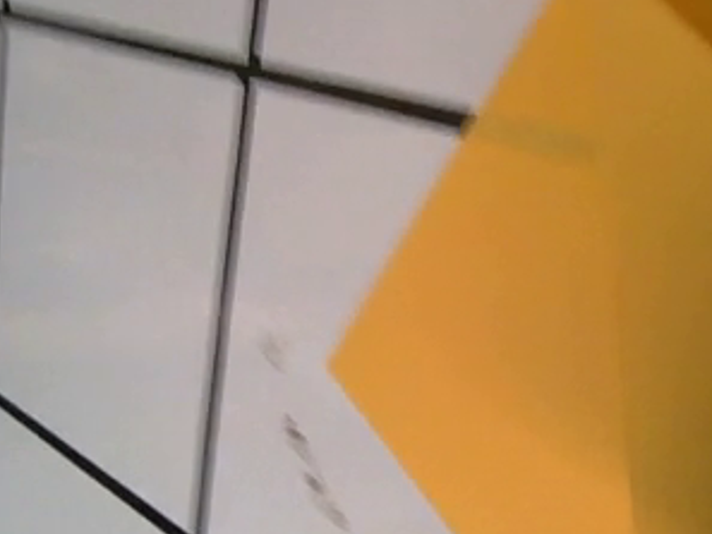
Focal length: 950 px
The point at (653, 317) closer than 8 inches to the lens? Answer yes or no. yes
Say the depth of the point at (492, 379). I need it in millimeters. 144 millimeters
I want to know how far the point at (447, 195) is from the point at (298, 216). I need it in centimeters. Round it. 4 centimeters
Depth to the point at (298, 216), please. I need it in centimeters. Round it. 18 centimeters
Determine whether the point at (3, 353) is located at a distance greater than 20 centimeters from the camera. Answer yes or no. yes
